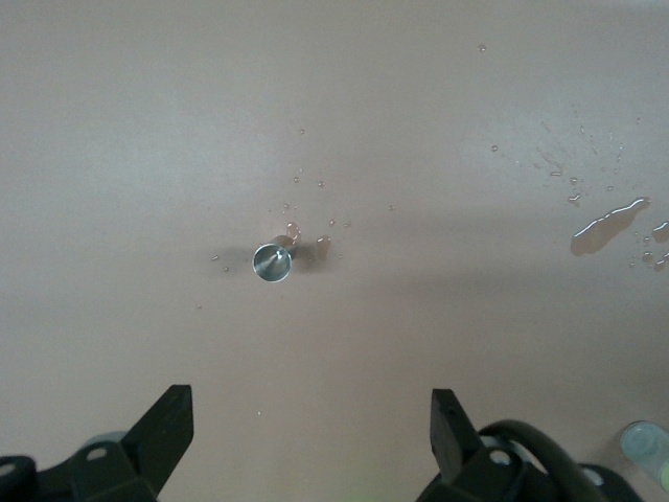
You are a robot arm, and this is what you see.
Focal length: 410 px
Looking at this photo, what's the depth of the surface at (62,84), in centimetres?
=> 57.0 cm.
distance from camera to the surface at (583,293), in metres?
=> 0.645 m.
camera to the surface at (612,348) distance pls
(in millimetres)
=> 662 mm.
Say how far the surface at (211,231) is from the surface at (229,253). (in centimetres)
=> 4.2 cm.
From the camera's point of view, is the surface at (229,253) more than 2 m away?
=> Nope.
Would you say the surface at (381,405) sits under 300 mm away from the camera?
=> Nope.
